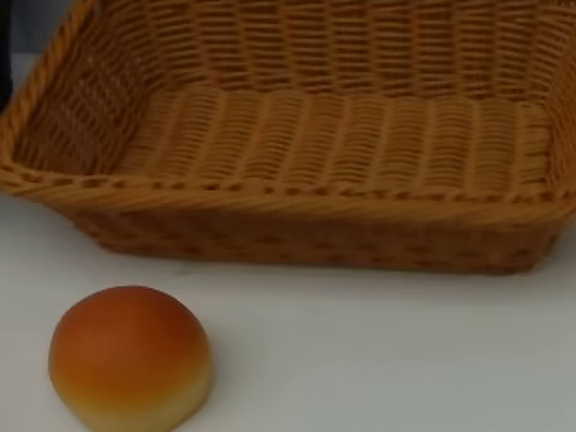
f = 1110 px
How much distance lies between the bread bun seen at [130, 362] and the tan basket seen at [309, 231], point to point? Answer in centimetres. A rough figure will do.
11 centimetres
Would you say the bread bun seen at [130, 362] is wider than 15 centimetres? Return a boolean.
false
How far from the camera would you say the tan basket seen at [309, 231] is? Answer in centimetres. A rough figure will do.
52 centimetres
